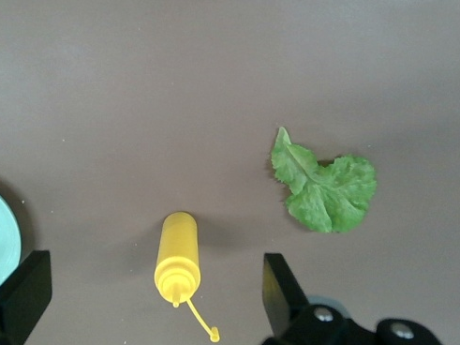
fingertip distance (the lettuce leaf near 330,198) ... 38.8 centimetres
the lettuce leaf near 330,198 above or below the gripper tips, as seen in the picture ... above
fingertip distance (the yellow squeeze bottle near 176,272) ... 21.4 centimetres
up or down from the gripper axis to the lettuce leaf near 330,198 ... down
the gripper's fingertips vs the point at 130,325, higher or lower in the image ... higher
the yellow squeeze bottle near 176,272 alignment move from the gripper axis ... right: 0.5 centimetres, down: 10.6 centimetres
